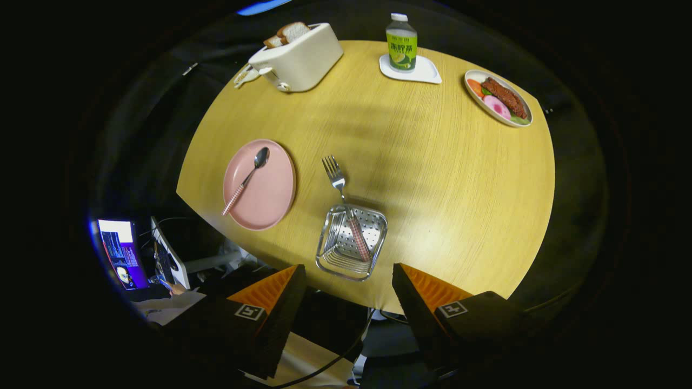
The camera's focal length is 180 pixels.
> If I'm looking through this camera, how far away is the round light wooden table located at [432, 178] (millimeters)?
278
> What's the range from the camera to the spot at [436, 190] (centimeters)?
27.6
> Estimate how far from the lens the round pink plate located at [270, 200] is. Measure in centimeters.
33.3
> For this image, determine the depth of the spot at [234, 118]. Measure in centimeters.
37.5
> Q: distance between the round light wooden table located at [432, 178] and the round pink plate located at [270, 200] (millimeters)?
311
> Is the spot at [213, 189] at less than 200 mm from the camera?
nope
